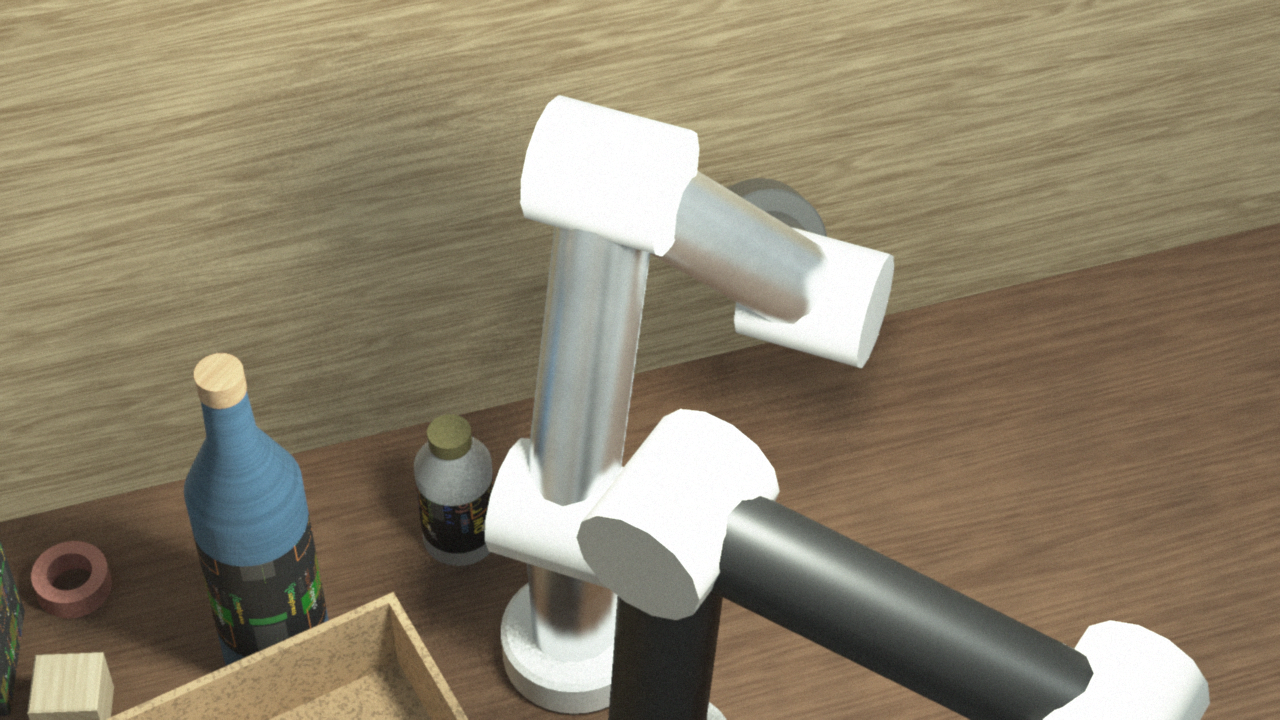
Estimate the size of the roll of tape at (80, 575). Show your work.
Real span ≈ 5.2 cm
Edge pixels: (35, 591), (107, 567)
Span in the image = √((107 - 35)² + (591 - 567)²) = 76 px
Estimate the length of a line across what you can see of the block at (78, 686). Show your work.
Real span ≈ 5.5 cm
Edge pixels: (31, 686), (113, 686)
Span in the image = 113 - 31 = 82 px
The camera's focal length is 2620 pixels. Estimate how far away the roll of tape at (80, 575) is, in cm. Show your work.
Depth = focal length · real span / span in the image = 2620 · 5.2 / 76 = 179.3 cm
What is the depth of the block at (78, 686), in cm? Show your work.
Depth = focal length · real span / span in the image = 2620 · 5.5 / 82 = 175.7 cm
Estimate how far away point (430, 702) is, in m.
1.765
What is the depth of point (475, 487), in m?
1.810
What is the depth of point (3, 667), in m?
1.781
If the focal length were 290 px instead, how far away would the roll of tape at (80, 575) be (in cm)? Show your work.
Depth = focal length · real span / span in the image = 290 · 5.2 / 76 = 19.8 cm
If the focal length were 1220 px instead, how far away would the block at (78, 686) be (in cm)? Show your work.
Depth = focal length · real span / span in the image = 1220 · 5.5 / 82 = 81.8 cm
